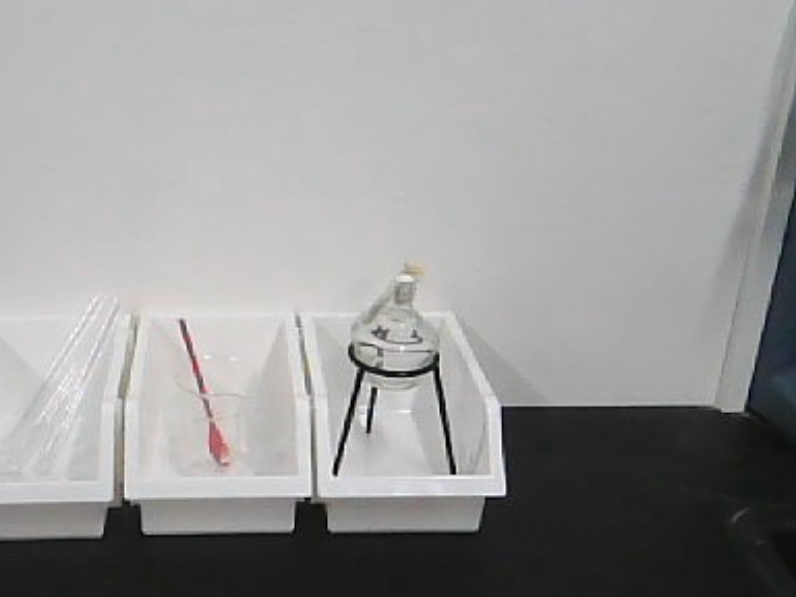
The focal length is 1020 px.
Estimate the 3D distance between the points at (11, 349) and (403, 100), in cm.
44.5
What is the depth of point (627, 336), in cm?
104.4
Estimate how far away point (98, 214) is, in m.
0.969
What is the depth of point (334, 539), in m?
0.867
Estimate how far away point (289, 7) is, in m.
0.900
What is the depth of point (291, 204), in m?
0.969
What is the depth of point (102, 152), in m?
0.944
